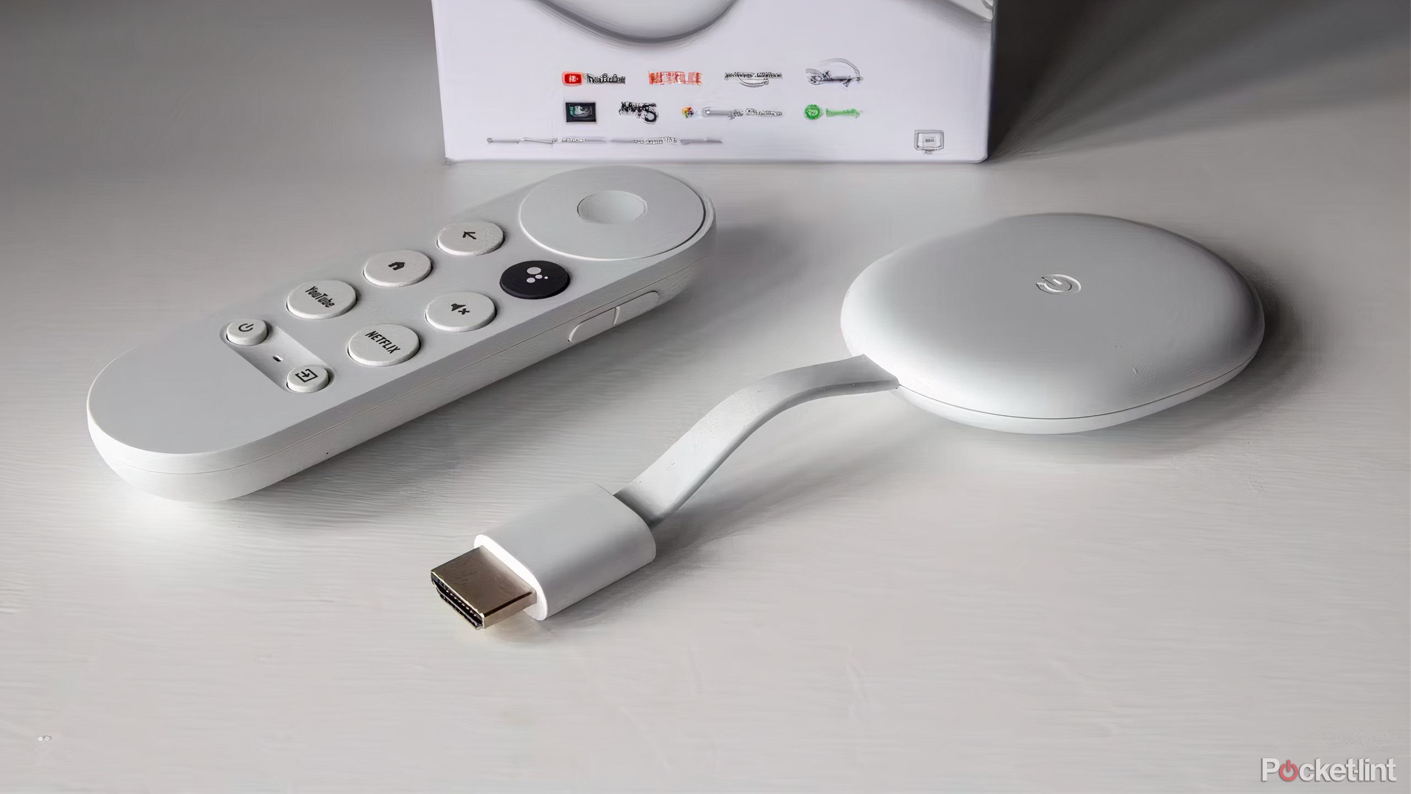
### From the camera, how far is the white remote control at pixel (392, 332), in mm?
295

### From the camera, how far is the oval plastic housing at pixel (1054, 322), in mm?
297

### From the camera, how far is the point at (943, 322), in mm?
299

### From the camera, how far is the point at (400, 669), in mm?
262

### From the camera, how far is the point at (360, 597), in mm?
273

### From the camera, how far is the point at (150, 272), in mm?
342

